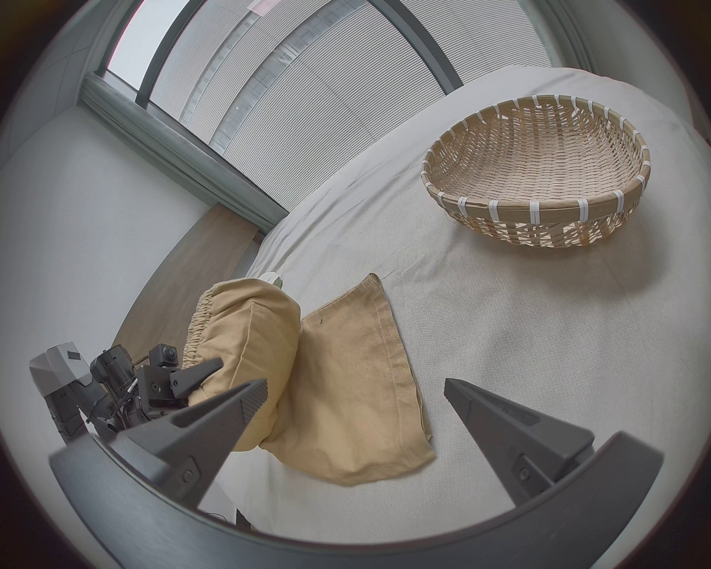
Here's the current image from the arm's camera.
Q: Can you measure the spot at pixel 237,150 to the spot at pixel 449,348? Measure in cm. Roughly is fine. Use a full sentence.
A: The 3D distance between the spot at pixel 237,150 and the spot at pixel 449,348 comes to 159 centimetres.
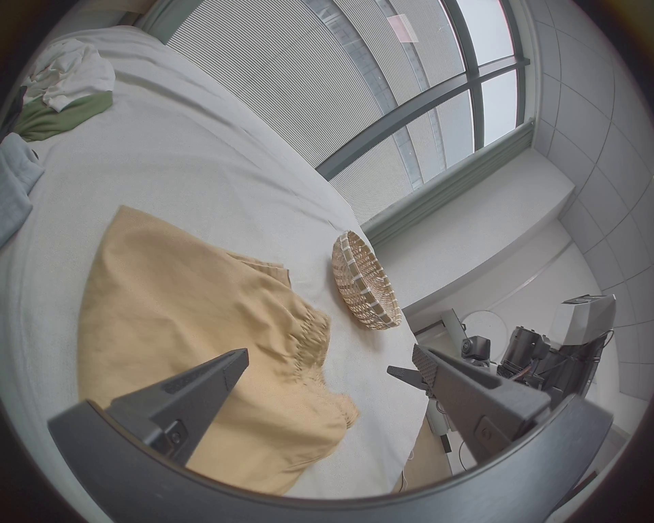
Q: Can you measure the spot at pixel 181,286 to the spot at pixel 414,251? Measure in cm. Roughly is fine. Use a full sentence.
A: The 3D distance between the spot at pixel 181,286 and the spot at pixel 414,251 comes to 196 centimetres.
